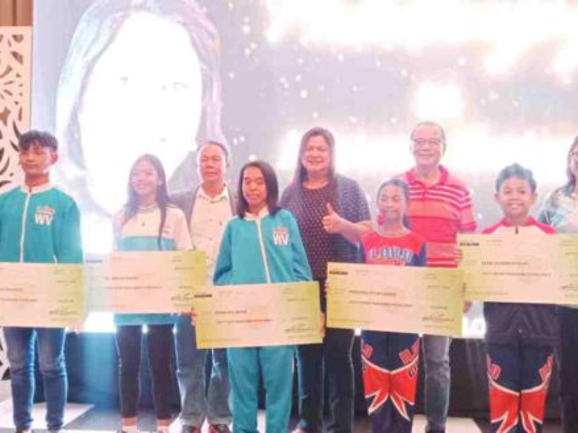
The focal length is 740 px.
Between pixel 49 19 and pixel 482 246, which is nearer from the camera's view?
pixel 482 246

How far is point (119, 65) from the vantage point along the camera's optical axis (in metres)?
4.55

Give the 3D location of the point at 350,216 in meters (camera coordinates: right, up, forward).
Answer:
(0.29, 0.00, 3.41)

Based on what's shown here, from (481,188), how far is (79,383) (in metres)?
2.64

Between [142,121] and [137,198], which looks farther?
[142,121]

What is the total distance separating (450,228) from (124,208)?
1549 mm

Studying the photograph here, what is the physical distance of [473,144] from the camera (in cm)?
431

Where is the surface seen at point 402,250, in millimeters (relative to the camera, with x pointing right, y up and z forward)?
(495, -150, 3219)

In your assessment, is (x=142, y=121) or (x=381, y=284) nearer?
(x=381, y=284)

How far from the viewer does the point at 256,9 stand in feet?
14.7

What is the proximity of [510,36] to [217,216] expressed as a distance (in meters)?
2.07

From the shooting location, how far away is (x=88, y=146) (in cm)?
454

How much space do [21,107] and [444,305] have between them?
2735 millimetres

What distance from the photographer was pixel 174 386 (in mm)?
4326

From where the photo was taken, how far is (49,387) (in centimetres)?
339

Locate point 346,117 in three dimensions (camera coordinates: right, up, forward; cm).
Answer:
(35, 59, 440)

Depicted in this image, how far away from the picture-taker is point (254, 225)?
10.6 ft

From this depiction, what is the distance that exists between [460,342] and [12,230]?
2447 mm

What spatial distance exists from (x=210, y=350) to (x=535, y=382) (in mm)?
1605

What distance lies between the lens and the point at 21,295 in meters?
3.30

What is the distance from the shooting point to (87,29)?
180 inches
